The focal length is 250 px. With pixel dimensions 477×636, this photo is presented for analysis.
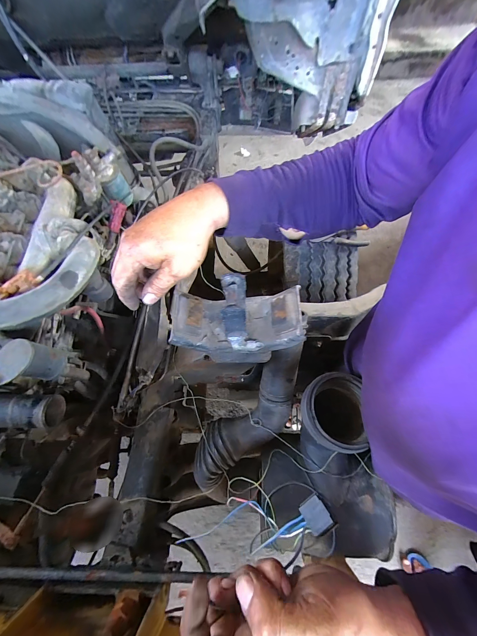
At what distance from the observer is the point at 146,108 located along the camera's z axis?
3.343 feet

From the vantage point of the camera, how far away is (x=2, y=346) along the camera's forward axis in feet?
1.431

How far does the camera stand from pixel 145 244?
25.6 centimetres

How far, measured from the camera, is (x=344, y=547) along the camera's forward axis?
0.534 meters

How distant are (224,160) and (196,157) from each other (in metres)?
0.830

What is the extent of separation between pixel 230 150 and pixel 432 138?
1757mm

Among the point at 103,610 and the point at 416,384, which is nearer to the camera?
the point at 416,384

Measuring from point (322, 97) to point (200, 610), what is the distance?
44.65 inches

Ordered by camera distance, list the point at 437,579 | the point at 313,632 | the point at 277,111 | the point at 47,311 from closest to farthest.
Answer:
the point at 313,632
the point at 437,579
the point at 47,311
the point at 277,111

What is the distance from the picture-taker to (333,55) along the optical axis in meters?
0.707

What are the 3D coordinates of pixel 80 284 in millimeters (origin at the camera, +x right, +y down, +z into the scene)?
(-293, -63, 472)

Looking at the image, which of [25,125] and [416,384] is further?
[25,125]

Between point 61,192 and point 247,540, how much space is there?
1.338 meters

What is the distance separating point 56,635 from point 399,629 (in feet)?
1.736

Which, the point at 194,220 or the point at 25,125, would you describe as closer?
the point at 194,220

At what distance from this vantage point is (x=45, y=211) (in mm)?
534

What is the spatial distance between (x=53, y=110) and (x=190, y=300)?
602 mm

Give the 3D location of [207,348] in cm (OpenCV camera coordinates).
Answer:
(-5.4, 5.2, 44.2)

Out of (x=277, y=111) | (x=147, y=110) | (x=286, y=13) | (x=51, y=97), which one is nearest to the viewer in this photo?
(x=51, y=97)

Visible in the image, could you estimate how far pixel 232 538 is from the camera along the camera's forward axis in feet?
3.403

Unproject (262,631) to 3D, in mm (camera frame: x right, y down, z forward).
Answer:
(14, 183, 148)

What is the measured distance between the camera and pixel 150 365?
1.883ft

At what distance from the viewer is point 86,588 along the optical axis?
1.433 feet
